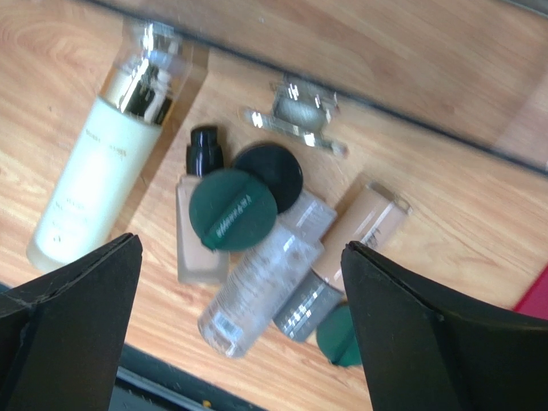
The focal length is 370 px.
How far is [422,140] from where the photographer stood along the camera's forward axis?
252 millimetres

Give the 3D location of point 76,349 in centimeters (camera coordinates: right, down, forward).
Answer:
(-5.0, 3.7, 8.9)

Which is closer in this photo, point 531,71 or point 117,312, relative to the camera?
point 117,312

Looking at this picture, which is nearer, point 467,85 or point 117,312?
point 117,312

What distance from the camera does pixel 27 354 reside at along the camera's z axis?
2.69 inches

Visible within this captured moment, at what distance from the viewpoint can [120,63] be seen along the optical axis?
20.2cm

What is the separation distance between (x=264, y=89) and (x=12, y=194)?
19.0 cm

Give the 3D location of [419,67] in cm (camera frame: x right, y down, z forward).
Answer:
(9.2, -8.8, 24.1)

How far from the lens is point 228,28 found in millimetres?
228

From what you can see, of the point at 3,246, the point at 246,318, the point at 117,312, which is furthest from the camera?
the point at 3,246

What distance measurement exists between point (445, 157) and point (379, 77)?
0.070 m

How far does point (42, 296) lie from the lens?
80 millimetres

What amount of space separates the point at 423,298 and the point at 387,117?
183 millimetres

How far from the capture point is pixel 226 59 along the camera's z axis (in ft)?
0.763

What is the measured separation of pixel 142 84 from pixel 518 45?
9.12 inches

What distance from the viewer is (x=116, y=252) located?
118 millimetres

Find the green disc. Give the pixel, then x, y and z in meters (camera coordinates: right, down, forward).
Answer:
(231, 210), at (-0.025, 0.003, 0.211)

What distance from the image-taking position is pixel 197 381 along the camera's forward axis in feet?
0.954
